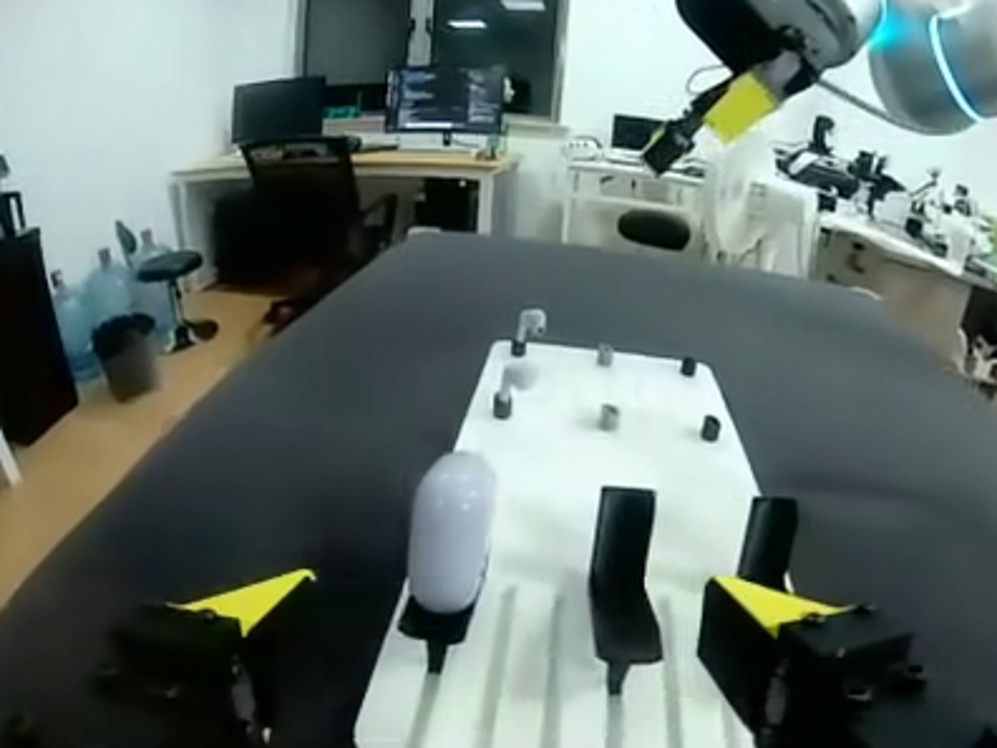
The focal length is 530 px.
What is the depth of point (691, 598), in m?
0.186
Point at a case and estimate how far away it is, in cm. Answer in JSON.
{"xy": [451, 527], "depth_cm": 15.4}
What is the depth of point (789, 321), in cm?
49.9
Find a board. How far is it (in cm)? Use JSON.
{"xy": [547, 741], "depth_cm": 13.4}
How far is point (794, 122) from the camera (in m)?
2.224
